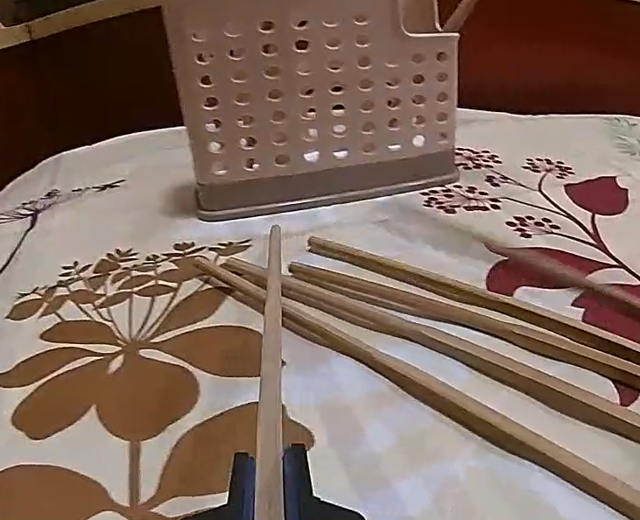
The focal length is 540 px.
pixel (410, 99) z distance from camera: 33.8cm
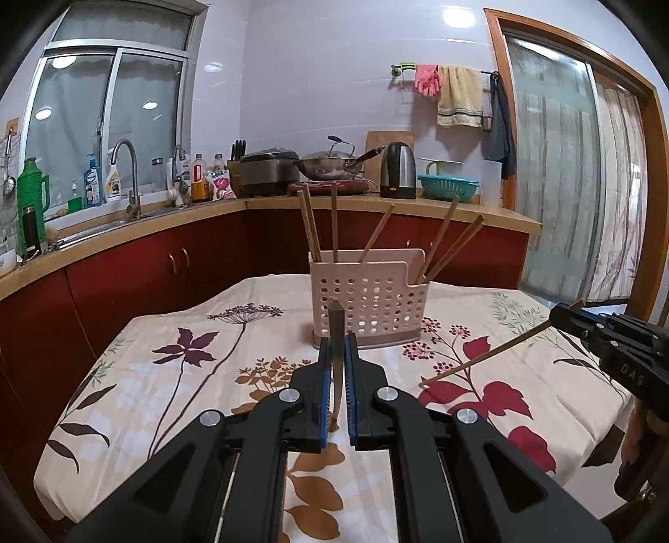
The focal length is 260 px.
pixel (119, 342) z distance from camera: 36.7cm
